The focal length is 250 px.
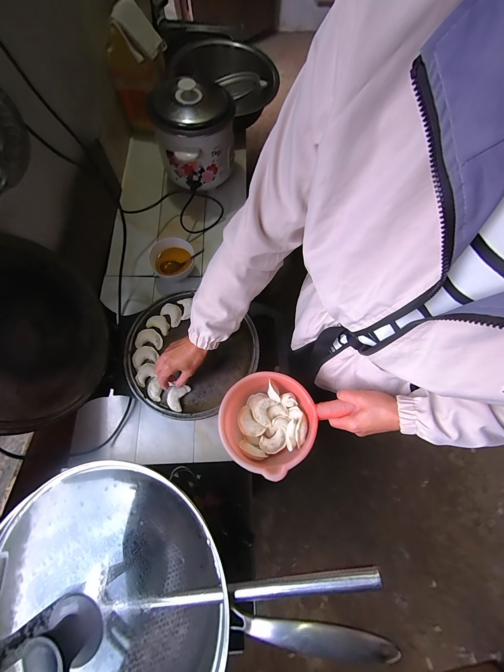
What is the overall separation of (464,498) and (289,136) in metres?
1.663

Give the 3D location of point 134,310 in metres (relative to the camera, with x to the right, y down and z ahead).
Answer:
(-0.338, -0.074, 0.727)

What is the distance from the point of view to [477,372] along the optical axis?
22.7cm

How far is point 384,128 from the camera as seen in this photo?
0.189m

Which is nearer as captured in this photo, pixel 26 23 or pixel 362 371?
pixel 362 371

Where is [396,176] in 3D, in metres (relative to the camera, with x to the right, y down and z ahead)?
(0.113, -0.125, 0.198)

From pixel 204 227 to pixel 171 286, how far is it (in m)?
0.259

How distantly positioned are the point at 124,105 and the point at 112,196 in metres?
0.462

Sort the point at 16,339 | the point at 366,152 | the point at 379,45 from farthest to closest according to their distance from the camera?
the point at 16,339 → the point at 366,152 → the point at 379,45

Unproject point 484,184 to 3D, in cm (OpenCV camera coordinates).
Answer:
(14.2, -9.2, 15.4)

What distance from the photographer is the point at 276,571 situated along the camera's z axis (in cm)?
112.0

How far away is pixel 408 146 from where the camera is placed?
7.32 inches

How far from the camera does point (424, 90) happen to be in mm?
160

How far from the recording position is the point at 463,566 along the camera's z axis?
3.688 feet

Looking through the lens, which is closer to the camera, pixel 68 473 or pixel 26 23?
pixel 68 473

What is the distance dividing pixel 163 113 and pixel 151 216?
258mm

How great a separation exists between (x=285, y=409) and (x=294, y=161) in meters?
0.434

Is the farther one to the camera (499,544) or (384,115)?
(499,544)

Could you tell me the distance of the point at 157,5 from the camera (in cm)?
126.9

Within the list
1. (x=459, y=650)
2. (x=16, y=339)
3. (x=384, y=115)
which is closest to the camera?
(x=384, y=115)

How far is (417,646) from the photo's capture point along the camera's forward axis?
39.82 inches

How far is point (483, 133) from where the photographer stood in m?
0.144

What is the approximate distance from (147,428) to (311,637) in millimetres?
485
